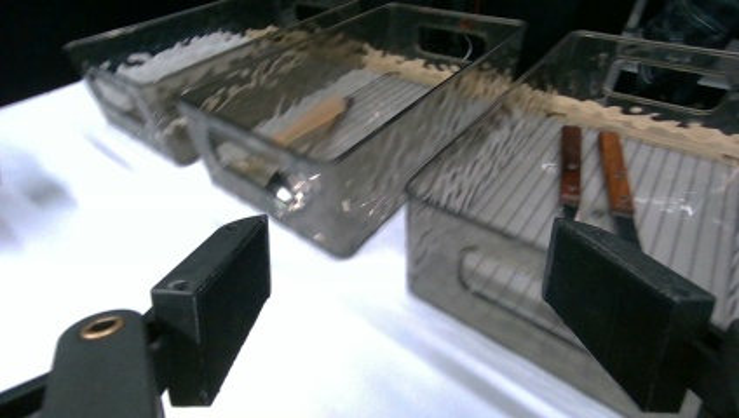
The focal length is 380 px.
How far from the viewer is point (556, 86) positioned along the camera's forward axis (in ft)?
1.108

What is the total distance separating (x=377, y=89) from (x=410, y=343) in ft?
0.981

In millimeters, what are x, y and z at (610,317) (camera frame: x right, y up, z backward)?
(49, -22, -76)

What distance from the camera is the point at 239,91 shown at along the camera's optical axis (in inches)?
12.40

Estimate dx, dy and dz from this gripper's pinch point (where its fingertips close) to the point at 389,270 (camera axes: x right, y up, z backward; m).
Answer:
(0.004, -0.032, -0.122)

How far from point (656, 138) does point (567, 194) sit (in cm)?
12.0

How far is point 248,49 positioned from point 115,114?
0.148m

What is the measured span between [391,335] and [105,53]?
1.300 ft

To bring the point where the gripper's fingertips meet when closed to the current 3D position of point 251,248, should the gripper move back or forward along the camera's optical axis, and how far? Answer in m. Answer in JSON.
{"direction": "back", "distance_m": 0.030}

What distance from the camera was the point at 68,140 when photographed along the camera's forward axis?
1.246 ft

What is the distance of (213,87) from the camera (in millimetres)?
303

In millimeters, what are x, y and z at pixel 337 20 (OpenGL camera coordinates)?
(-34, 202, -403)

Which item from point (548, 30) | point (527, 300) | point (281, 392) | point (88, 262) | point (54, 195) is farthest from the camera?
point (548, 30)

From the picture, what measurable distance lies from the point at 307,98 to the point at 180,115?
116 mm

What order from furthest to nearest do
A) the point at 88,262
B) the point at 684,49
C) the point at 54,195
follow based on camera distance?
the point at 54,195
the point at 684,49
the point at 88,262

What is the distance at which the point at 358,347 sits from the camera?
0.198m

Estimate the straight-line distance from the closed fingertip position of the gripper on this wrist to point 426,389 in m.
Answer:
0.107

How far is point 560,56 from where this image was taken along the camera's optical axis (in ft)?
1.013

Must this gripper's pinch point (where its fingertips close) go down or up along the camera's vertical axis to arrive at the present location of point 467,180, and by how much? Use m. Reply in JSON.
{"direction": "up", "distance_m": 0.025}

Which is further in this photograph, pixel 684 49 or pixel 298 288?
pixel 684 49

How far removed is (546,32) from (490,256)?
4.895 ft

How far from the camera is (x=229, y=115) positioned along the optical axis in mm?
319

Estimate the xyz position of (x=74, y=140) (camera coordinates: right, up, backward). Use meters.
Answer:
(-0.298, 0.070, -0.379)

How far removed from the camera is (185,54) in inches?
17.29

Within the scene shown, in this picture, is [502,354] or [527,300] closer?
[502,354]

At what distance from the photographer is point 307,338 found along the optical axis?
20.3 cm

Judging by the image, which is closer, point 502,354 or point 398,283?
point 502,354
